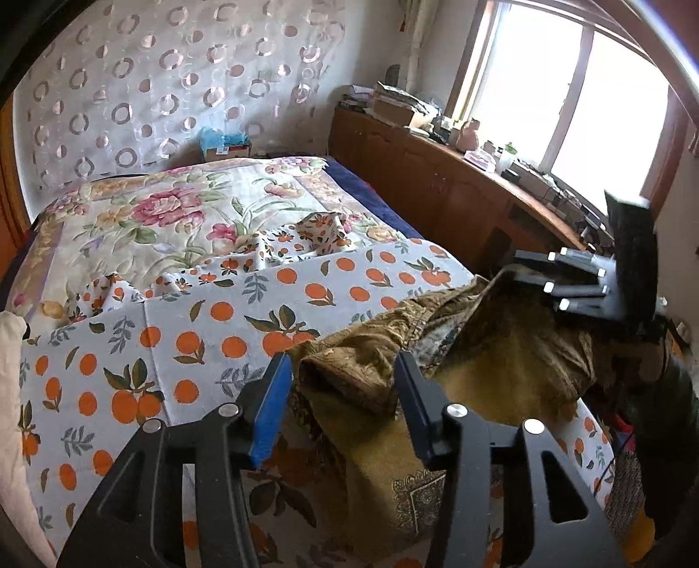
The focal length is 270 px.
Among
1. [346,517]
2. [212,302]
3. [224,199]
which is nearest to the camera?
[346,517]

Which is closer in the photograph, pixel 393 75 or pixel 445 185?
pixel 445 185

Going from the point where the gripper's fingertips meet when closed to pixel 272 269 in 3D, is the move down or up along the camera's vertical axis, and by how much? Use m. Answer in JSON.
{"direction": "up", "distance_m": 0.059}

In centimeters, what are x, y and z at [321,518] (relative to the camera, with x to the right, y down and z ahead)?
(-1.3, 13.8, 12.1)

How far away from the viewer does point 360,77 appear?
1.617 metres

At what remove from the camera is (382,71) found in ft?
5.370

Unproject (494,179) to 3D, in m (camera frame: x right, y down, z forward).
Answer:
(0.725, -0.543, 1.062)

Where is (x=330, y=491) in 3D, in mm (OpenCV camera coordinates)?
(-8, 125, 136)

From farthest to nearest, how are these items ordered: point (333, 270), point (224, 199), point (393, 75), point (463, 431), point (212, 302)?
point (393, 75) → point (224, 199) → point (333, 270) → point (212, 302) → point (463, 431)

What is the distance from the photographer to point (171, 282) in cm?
52.9

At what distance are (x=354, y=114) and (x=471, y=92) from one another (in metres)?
0.860

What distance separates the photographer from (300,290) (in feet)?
0.829

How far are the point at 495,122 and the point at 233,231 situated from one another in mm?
1703

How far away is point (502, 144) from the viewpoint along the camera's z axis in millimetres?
1231

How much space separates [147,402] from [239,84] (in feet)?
6.188

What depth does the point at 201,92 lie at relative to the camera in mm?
1159

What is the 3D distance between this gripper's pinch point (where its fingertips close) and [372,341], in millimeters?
33

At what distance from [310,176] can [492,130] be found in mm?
1239

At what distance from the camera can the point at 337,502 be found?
131 millimetres

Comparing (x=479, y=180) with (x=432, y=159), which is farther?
(x=432, y=159)

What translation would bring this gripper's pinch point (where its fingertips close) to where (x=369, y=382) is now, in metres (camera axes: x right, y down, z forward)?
(0.014, 0.012, 0.006)

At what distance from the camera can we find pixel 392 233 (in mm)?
913

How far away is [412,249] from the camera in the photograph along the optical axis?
0.352 metres

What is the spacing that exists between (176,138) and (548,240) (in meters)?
2.160

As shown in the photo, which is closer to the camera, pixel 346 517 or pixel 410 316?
pixel 346 517

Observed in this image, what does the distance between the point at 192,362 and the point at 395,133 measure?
166.0cm

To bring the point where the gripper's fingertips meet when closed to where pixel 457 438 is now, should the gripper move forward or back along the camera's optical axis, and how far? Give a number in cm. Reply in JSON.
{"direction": "back", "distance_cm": 6.6}
